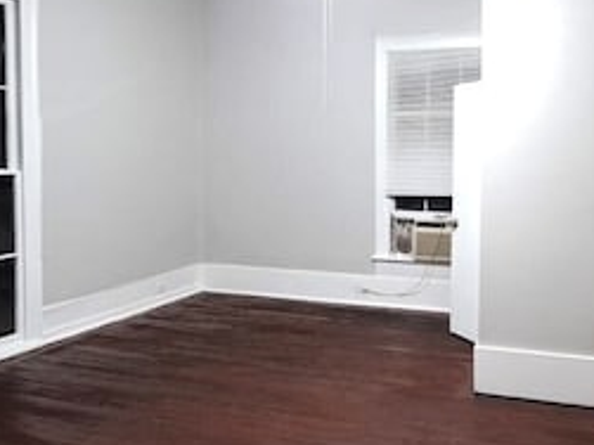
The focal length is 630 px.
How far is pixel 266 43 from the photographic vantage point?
17.0ft

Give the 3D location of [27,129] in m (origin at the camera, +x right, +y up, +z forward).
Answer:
(-1.62, 0.58, 4.03)

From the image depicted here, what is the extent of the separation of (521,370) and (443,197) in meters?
2.04

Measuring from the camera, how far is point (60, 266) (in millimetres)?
4331

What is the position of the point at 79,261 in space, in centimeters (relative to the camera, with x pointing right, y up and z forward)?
(-145, -26, 448)

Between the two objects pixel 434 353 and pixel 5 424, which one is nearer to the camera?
pixel 5 424

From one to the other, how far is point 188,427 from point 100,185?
225cm

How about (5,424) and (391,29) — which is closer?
(5,424)

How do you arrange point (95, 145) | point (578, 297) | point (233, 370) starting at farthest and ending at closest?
point (95, 145), point (233, 370), point (578, 297)

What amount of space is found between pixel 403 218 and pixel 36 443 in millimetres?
3035

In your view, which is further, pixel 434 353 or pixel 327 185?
pixel 327 185

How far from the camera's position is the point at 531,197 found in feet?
9.62

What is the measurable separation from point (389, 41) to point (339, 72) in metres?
0.46

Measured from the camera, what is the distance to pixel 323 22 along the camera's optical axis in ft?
16.3

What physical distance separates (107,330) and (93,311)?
0.66 ft

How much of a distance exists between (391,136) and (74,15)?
2.39 m

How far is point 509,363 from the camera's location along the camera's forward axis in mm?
3033

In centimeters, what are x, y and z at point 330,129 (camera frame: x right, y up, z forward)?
(29, 76, 505)

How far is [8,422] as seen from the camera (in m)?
3.01

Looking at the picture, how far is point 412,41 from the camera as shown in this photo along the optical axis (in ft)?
15.4

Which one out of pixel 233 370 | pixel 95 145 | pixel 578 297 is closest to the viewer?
pixel 578 297

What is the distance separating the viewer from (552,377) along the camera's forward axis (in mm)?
2948

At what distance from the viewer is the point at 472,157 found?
13.2ft
